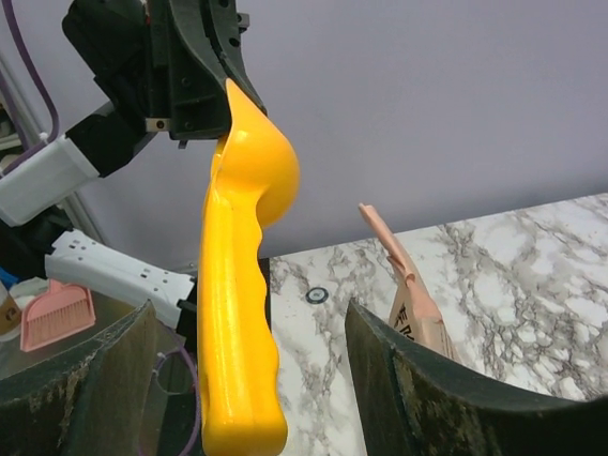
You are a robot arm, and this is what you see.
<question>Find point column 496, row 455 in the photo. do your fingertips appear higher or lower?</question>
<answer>higher</answer>
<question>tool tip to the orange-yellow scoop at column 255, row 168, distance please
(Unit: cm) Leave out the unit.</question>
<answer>7</answer>
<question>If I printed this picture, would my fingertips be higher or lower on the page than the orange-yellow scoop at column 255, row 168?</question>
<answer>lower</answer>
